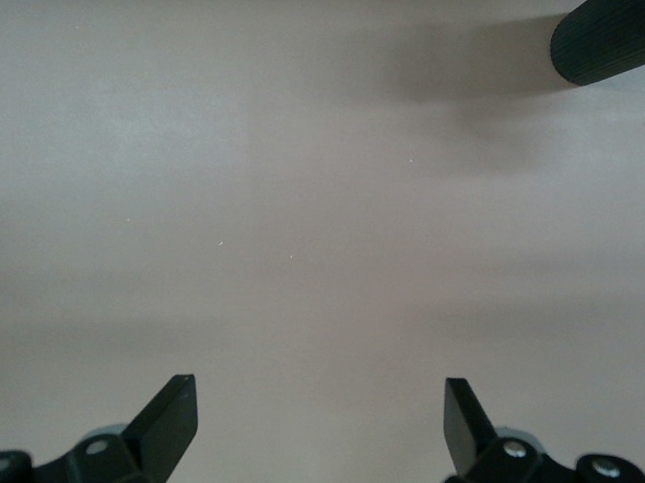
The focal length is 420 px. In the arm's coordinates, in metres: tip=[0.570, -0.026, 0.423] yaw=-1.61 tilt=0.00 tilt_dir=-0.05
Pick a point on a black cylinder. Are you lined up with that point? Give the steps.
Black cylinder: pixel (642, 19)
Going straight down, the gripper lands at: (341, 242)
Error right in the picture: about 0.283 m
Error up in the picture: about 0.226 m
Picture right, in the arm's axes = (cos(yaw), sin(yaw)) = (cos(-1.61), sin(-1.61)) = (-0.039, -0.999)
Picture up, in the arm's axes = (-sin(yaw), cos(yaw)) = (0.999, -0.039)
Move = error right * picture right + error up * picture up = 0.283 * (-0.039, -0.999) + 0.226 * (0.999, -0.039) = (0.215, -0.292) m
Goal = tip + move = (0.570, -0.026) + (0.215, -0.292) = (0.785, -0.318) m
Distance to move = sqrt(0.215^2 + (-0.292)^2) = 0.363 m
Lined up (within 0.02 m)? 0.363 >= 0.02, so no
